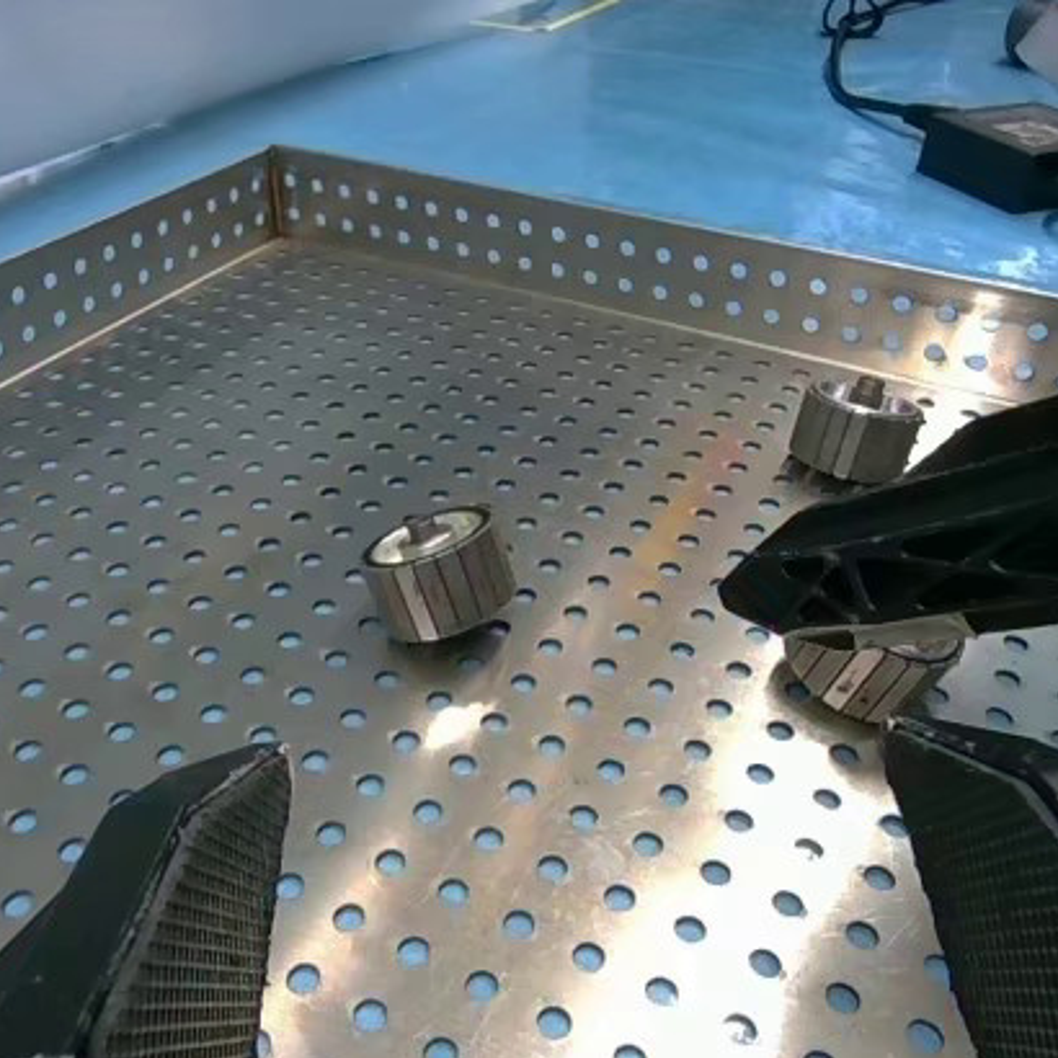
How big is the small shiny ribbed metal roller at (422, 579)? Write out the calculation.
Real size ≈ 3.4 cm
Endpoints: (374, 598), (504, 548)
Size in pixels = √((504 − 374)² + (598 − 548)²) = 139 px
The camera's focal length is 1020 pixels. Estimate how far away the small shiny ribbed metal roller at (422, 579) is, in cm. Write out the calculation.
Distance from the camera = focal length × real size ÷ size in pixels = 1020 × 3.4 ÷ 139 = 24.9 cm
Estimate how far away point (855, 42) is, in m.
0.75
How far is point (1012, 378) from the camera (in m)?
0.36
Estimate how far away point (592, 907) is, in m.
0.20
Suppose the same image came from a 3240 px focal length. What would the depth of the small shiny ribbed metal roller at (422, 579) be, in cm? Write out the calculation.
Distance from the camera = focal length × real size ÷ size in pixels = 3240 × 3.4 ÷ 139 = 79.3 cm
